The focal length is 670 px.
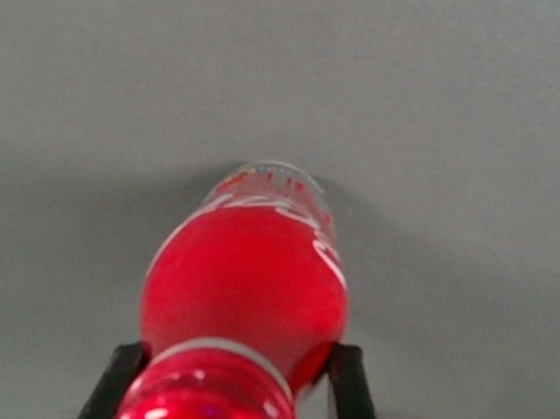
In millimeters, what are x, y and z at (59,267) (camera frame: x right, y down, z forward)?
(-101, 26, 309)

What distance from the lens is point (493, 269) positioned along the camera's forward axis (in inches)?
12.13

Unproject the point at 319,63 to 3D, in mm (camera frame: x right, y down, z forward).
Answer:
(17, -63, 284)

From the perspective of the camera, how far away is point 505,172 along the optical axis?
0.296 meters

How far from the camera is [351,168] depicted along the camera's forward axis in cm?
29.6

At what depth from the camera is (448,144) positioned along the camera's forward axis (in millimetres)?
293

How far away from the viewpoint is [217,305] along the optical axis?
141 mm

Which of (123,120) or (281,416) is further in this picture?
(123,120)

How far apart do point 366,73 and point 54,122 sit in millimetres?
138

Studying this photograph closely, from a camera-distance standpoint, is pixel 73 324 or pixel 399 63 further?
pixel 73 324

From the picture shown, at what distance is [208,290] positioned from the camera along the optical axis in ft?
0.475

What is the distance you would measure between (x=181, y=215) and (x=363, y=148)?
3.41 inches

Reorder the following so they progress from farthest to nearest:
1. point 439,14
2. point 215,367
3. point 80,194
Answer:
point 80,194, point 439,14, point 215,367

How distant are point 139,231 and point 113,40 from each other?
8.6 centimetres

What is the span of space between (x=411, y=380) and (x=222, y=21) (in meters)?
0.187

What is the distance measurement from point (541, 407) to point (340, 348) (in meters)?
0.219

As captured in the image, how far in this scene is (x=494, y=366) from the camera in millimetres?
321

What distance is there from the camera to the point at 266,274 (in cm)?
14.9

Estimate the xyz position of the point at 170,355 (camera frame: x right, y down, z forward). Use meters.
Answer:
(-0.018, 0.025, 0.115)

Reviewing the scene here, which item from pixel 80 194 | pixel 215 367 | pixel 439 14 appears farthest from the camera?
pixel 80 194

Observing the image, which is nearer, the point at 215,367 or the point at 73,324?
the point at 215,367

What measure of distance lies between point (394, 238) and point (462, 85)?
0.242ft

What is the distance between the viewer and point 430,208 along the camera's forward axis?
0.301m
